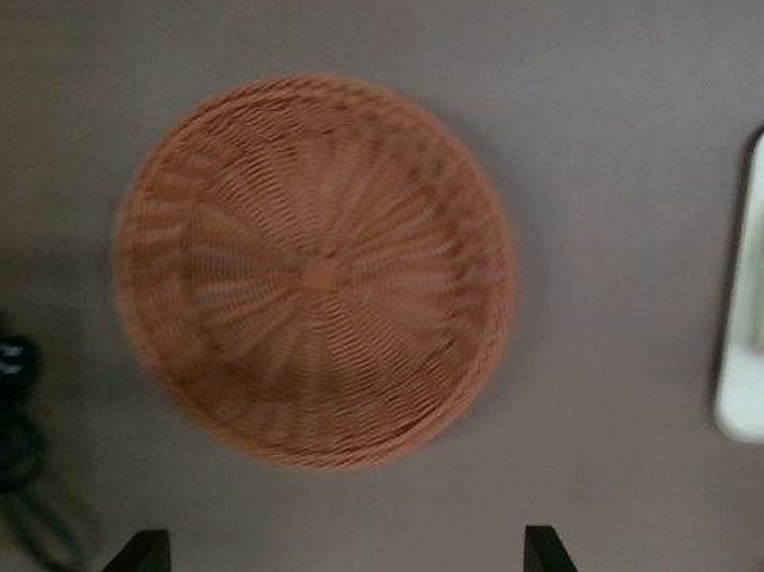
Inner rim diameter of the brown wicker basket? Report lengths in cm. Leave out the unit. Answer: 27.7
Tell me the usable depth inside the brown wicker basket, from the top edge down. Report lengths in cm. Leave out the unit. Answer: 4.5
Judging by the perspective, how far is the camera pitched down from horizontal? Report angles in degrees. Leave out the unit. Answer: 77
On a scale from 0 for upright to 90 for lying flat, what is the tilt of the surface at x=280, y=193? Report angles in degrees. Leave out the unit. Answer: 88
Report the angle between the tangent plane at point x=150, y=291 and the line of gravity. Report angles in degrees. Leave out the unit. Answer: 38
